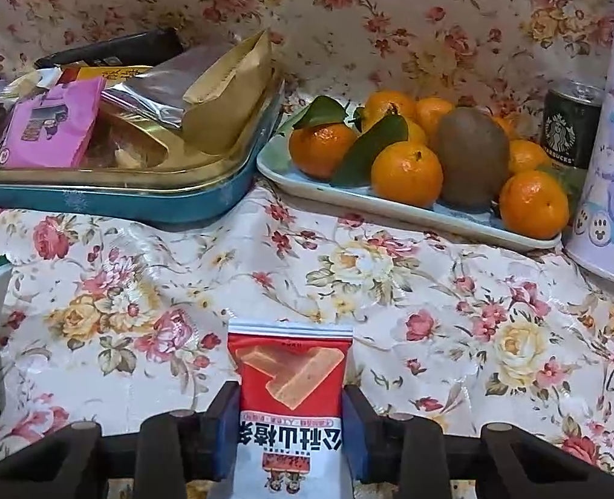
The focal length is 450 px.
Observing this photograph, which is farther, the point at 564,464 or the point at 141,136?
the point at 141,136

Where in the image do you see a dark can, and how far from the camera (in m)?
(568, 129), 0.256 m

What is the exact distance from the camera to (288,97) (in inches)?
13.66

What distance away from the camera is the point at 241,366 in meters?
0.14

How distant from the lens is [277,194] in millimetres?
254

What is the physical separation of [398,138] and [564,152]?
120 millimetres

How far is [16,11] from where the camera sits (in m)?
0.35

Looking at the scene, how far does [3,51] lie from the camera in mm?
364

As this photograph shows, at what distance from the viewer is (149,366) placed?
169 mm

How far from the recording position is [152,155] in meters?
0.24

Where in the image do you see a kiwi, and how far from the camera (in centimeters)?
(473,160), 24.6 centimeters

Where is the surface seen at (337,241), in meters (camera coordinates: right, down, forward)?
(0.016, -0.004, 0.232)

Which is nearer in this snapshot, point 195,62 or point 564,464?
point 564,464

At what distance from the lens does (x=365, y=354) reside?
179 mm

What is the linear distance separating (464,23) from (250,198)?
0.648 feet

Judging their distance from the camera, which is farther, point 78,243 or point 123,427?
point 78,243

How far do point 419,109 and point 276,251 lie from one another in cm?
16.8

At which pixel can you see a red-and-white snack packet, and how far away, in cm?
(290, 377), 14.2 cm

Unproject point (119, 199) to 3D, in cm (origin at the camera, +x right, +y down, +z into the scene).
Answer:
(-9.9, -2.8, 22.6)

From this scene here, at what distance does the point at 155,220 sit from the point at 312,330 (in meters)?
0.12
